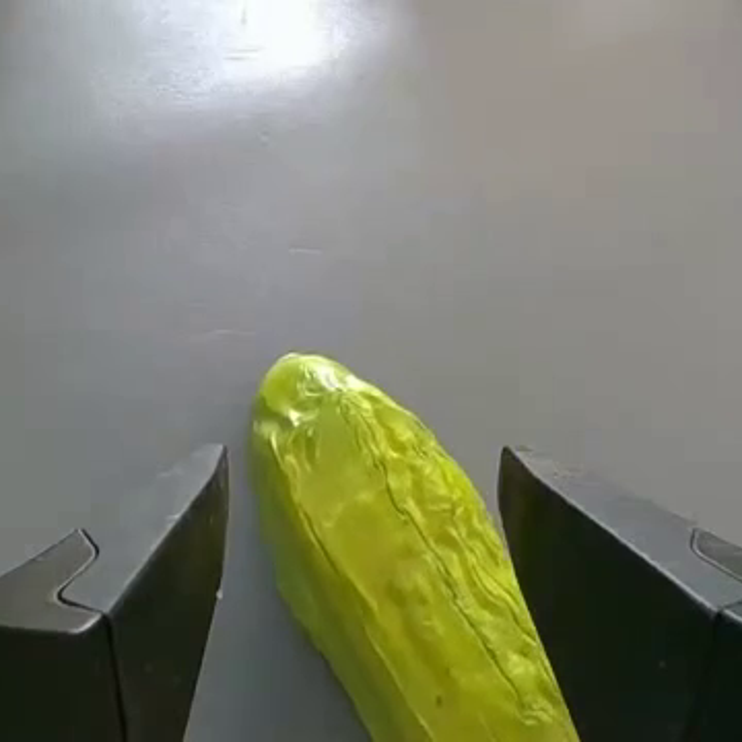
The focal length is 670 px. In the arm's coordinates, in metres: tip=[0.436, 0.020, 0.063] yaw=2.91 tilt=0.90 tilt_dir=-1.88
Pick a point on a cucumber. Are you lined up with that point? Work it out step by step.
Cucumber: pixel (396, 547)
Where the gripper would land if it went straight down: (363, 540)
Gap right in the picture ≈ 0.007 m
Gap up in the picture ≈ -0.002 m
Picture right, in the arm's axes = (cos(yaw), sin(yaw)) = (cos(2.91), sin(2.91)) = (-0.973, 0.230)
Picture up, in the arm's axes = (-sin(yaw), cos(yaw)) = (-0.230, -0.973)
Move = gap right * picture right + gap up * picture up = 0.007 * (-0.973, 0.230) + (-0.002) * (-0.230, -0.973) = (-0.006, 0.004) m
Goal = tip + move = (0.436, 0.020) + (-0.006, 0.004) = (0.430, 0.024) m
Distance to move = sqrt((-0.006)^2 + 0.004^2) = 0.007 m
Lined up (within 0.02 m)? 0.007 < 0.02, so yes
